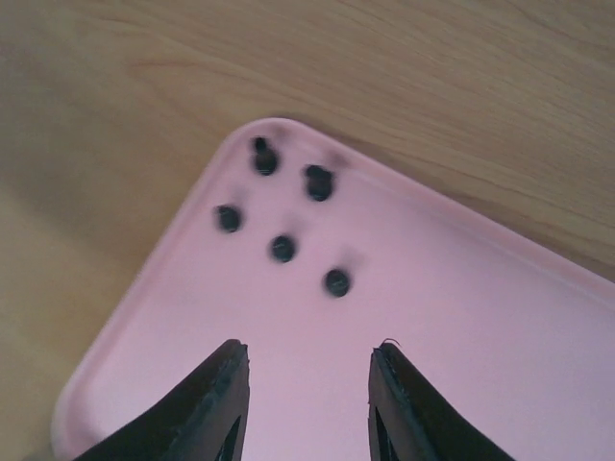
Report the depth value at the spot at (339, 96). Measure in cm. 24.2 cm
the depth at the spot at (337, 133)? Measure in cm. 23.7 cm
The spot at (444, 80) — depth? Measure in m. 0.243 m
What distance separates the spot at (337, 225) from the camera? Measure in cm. 22.0 cm
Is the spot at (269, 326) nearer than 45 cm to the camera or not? Yes
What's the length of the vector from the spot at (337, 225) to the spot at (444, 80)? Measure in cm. 12.0 cm
